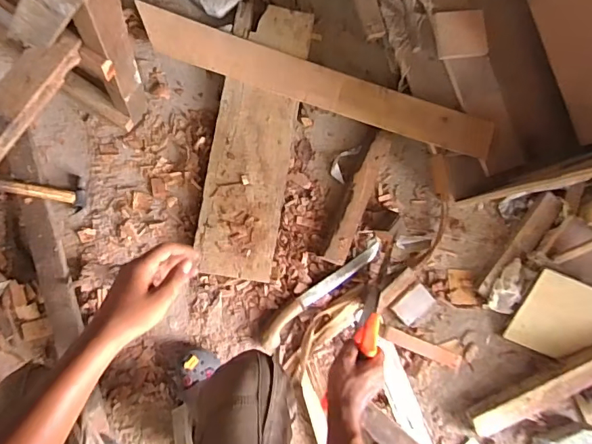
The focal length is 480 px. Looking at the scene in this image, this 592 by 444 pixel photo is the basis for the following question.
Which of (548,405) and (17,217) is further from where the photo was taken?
(548,405)

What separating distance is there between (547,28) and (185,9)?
0.897 m

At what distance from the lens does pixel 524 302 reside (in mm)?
1224

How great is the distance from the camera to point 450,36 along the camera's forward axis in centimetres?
121.5

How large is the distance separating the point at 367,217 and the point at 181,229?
453 millimetres

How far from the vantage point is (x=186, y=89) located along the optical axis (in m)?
1.135

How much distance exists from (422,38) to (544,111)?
38.3 centimetres

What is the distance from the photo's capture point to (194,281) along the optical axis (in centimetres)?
110.3

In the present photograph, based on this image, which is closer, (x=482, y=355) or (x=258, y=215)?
(x=258, y=215)

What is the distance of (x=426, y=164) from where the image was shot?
1.246 meters

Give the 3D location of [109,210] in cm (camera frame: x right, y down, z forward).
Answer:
(-42.8, -2.6, 107.3)

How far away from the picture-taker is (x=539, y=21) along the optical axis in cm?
125.8

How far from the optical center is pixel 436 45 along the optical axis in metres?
1.222

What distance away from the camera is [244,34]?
1137 mm

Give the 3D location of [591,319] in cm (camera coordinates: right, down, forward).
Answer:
(70.8, 23.3, 120.3)

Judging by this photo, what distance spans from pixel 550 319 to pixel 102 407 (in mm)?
1074

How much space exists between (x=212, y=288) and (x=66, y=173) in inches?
16.92

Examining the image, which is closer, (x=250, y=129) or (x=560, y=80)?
(x=250, y=129)

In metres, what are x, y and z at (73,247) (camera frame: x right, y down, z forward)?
(-0.503, 0.057, 1.050)

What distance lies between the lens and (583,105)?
120.6cm

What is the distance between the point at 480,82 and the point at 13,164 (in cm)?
111.2
